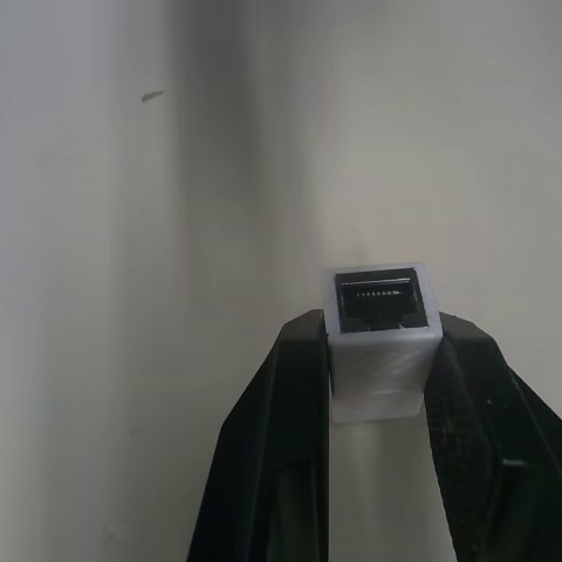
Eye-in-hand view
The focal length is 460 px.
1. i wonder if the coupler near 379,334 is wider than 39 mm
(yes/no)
No
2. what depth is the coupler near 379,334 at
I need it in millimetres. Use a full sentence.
The camera sees the coupler near 379,334 at a depth of 81 mm.
